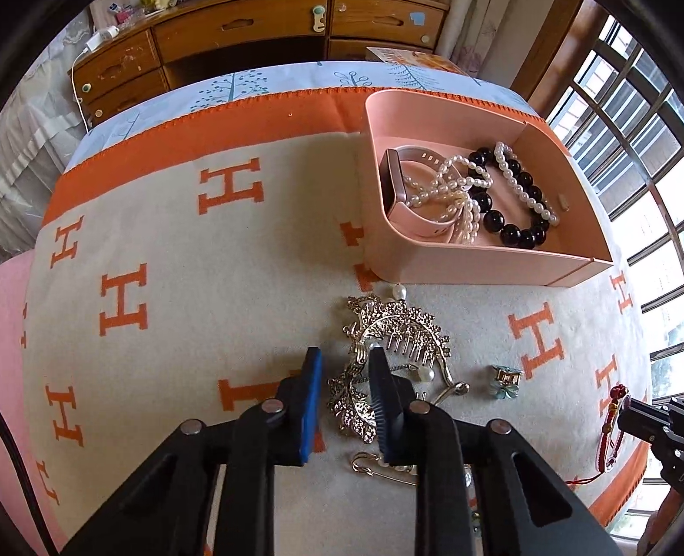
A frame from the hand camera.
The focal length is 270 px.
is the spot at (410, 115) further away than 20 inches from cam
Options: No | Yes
No
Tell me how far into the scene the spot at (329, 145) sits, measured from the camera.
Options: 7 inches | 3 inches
7 inches
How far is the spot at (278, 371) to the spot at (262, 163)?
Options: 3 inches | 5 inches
5 inches
